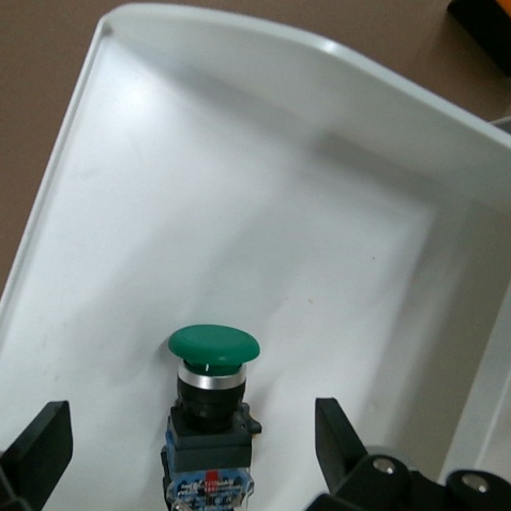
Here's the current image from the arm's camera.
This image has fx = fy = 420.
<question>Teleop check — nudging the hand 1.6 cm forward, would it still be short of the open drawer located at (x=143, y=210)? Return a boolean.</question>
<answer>true</answer>
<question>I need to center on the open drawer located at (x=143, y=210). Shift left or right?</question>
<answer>left</answer>
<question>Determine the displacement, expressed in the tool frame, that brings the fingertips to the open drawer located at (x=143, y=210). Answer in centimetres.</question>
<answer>left 2.3 cm; up 7.7 cm; forward 3.0 cm</answer>
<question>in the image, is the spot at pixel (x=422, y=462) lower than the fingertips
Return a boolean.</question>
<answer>true</answer>
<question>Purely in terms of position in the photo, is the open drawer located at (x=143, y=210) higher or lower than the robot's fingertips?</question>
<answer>higher</answer>
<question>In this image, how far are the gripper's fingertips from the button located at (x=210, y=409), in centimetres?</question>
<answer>0.9 cm</answer>
